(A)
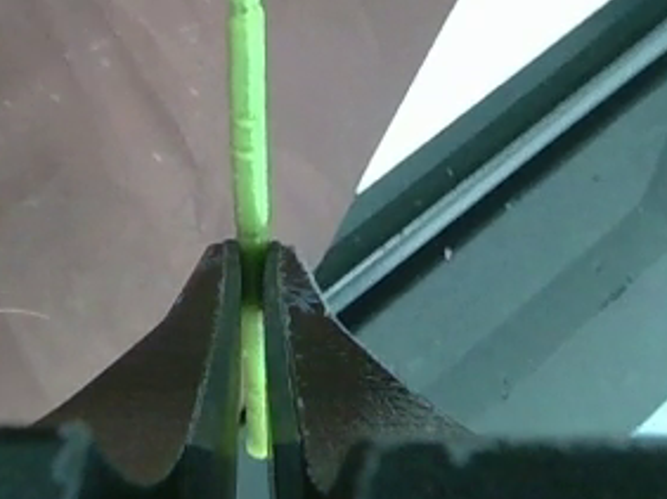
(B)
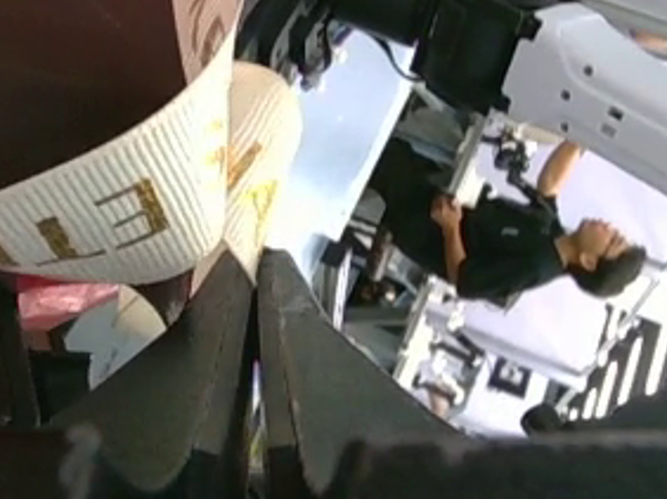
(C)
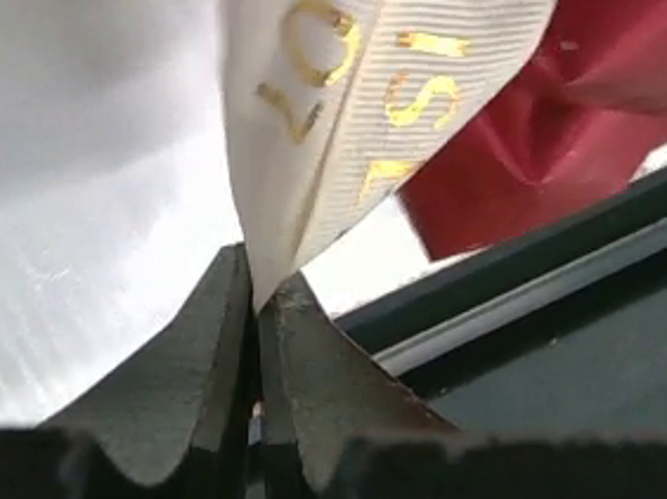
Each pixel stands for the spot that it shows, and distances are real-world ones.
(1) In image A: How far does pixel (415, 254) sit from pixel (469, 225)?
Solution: 20 millimetres
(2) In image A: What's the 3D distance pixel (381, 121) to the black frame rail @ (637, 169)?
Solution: 112 millimetres
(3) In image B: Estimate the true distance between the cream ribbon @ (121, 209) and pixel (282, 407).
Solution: 46 millimetres
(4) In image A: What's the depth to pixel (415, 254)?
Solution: 280 millimetres
